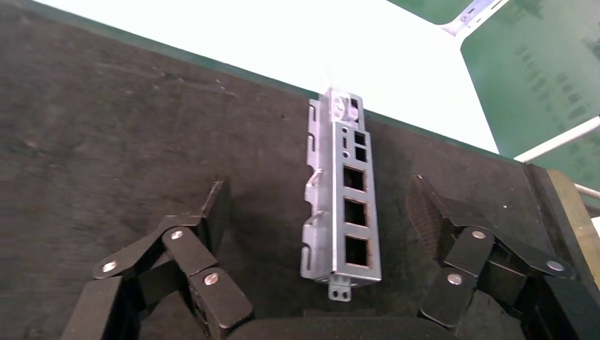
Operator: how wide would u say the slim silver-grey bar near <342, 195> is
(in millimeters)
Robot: Approximately 41 mm.
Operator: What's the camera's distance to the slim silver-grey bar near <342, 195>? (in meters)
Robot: It's roughly 0.166 m from the lens.
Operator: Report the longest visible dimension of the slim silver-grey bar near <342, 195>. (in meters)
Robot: Looks like 0.132 m.
